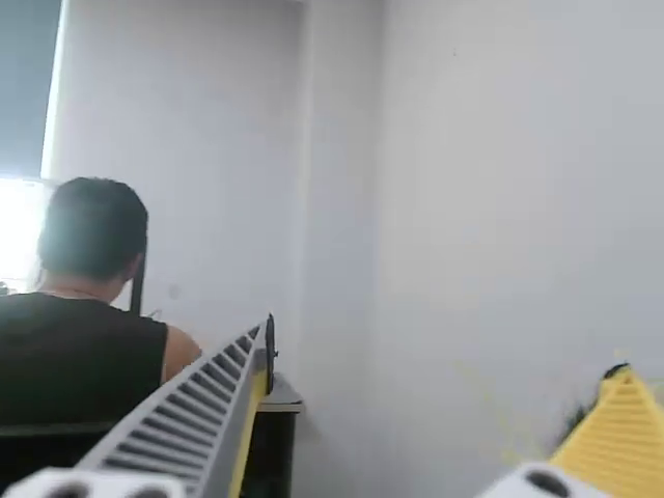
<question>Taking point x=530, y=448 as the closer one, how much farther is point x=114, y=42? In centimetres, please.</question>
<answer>75</answer>
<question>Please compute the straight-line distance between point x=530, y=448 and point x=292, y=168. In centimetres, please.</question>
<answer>122</answer>
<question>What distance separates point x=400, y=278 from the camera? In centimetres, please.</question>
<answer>145</answer>
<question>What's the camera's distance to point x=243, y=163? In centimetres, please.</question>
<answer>175</answer>
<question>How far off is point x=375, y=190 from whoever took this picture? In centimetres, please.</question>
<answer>166</answer>
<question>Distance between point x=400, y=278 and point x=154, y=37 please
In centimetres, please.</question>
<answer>124</answer>
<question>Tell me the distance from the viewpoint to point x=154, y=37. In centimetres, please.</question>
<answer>172</answer>
